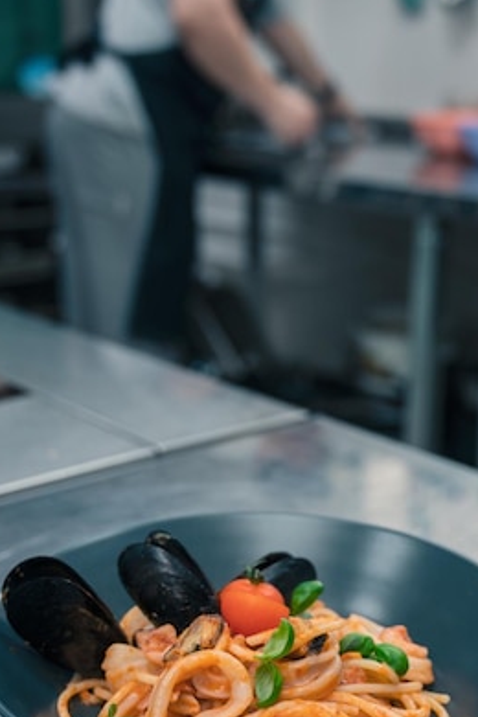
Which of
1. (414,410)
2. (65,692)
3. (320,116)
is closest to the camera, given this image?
(65,692)

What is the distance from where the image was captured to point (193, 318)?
390cm

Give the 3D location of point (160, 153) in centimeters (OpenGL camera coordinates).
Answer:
(-21, 54, -309)

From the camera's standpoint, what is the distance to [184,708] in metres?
0.72

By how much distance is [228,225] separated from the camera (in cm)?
438

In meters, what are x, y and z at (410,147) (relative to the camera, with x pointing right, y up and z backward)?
(0.53, 0.65, -3.61)

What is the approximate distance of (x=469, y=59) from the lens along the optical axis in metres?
3.73

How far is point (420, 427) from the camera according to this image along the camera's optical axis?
2865 millimetres

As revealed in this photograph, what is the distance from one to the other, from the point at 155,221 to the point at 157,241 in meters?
0.05

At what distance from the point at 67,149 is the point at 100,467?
2.20 m

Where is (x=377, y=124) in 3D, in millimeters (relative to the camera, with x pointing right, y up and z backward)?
(476, 804, -3999)

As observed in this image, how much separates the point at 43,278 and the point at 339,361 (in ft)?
3.65

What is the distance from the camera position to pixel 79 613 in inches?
31.1

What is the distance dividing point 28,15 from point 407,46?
4.70 ft

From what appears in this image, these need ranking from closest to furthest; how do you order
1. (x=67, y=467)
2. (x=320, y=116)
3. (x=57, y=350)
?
1. (x=67, y=467)
2. (x=57, y=350)
3. (x=320, y=116)

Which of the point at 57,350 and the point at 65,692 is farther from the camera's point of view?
the point at 57,350

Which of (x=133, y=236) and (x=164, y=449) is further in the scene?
(x=133, y=236)

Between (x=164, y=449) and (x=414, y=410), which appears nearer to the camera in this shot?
(x=164, y=449)

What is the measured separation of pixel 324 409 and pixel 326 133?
3.17 ft

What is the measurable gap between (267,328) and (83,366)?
8.82 ft

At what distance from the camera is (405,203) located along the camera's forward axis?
267 centimetres

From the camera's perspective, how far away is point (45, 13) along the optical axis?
4.41 metres

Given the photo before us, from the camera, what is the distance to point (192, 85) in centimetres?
312
